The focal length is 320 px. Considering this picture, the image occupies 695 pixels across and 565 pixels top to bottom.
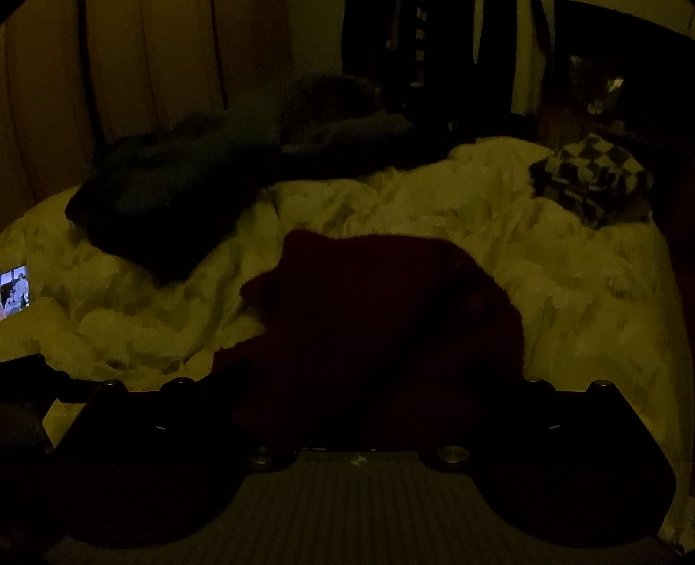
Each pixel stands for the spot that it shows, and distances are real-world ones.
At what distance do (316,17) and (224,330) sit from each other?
8.955 ft

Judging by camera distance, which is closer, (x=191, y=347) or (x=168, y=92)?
(x=191, y=347)

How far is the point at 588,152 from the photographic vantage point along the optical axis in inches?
20.58

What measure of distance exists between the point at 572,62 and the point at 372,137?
1441 mm

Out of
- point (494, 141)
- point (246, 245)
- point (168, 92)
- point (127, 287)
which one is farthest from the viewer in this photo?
point (168, 92)

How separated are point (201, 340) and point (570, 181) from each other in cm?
67.1

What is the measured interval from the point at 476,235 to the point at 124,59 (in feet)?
5.560

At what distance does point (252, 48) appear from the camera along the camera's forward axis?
60.77 inches

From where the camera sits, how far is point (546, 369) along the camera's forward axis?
0.848ft

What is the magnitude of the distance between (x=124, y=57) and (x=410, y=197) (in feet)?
5.100

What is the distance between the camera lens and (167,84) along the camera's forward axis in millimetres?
1210

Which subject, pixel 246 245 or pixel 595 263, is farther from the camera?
pixel 246 245

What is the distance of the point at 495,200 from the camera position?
0.591m

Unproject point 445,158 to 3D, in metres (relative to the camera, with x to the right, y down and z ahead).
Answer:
(0.203, -0.297, 0.686)

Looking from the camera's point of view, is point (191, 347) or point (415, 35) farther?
point (415, 35)

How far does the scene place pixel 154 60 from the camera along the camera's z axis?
1.076 meters

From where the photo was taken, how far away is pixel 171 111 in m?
1.303

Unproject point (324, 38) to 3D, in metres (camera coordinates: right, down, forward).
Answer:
(-0.257, -1.975, 2.008)

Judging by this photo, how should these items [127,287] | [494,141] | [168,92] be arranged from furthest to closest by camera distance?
[168,92]
[494,141]
[127,287]

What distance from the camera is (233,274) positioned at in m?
0.409

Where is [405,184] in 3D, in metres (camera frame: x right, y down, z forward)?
(0.098, -0.212, 0.635)

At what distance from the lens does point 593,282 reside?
12.04 inches

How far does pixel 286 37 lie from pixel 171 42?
1.308 metres
